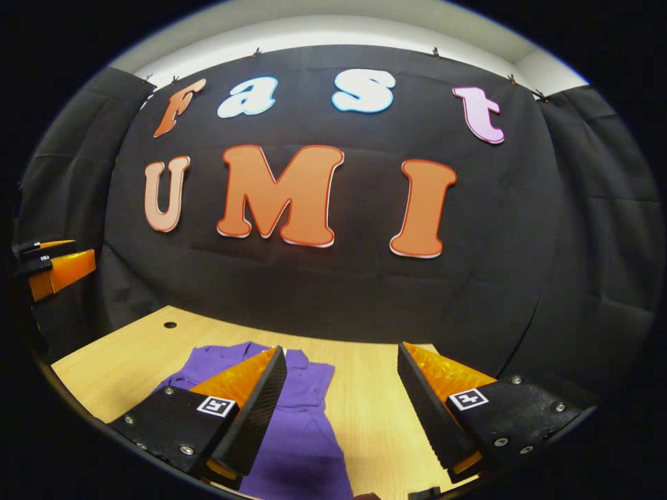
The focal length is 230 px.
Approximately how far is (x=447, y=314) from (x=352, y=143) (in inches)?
26.37

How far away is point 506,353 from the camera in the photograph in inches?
25.59

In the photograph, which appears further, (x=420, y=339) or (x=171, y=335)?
(x=420, y=339)

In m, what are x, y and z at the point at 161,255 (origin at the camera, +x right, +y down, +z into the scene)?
(-0.663, 0.020, 0.673)

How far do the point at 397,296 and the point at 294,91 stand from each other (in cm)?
80.0

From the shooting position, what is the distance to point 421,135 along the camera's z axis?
1.650 feet

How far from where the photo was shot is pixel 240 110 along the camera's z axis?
547 mm

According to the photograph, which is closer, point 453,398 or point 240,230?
point 453,398

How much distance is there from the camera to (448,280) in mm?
615

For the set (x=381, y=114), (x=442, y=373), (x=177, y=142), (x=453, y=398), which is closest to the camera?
(x=453, y=398)

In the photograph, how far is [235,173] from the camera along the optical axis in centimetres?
57.2

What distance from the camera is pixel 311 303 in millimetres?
682

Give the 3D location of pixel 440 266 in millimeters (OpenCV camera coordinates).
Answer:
(315, 53, 603)

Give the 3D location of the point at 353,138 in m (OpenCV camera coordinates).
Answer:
(0.053, -0.338, 0.525)

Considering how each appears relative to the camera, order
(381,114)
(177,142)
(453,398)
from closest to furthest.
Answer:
1. (453,398)
2. (381,114)
3. (177,142)

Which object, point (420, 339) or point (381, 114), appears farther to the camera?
point (420, 339)

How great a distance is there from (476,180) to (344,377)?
0.73 meters

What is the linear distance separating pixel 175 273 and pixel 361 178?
75.6cm

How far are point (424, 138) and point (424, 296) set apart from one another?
532 mm

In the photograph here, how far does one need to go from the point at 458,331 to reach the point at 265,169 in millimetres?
872

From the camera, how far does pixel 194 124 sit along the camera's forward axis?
56.5cm

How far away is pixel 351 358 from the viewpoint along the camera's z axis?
62.6cm

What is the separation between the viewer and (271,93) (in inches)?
20.74
